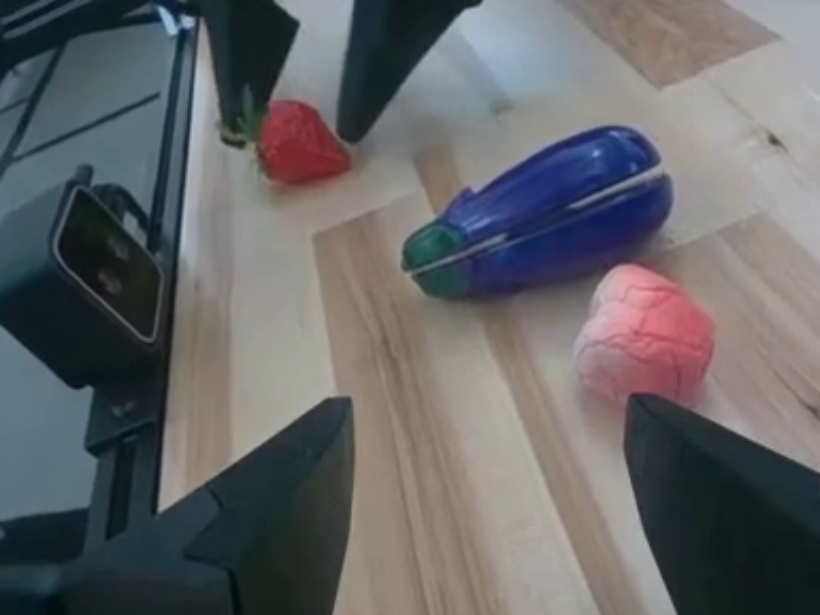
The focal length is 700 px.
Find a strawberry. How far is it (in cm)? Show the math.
Pixel: (303, 156)
Endpoints: (284, 101), (311, 182)
Span in the image = √((311 − 284)² + (182 − 101)²) = 85 px
Actual span ≈ 3.1 cm
Depth = focal length × actual span ÷ span in the image = 700 × 3.1 ÷ 85 = 25.5 cm
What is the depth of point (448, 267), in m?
0.18
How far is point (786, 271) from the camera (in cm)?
16.8
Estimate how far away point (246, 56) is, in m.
0.28
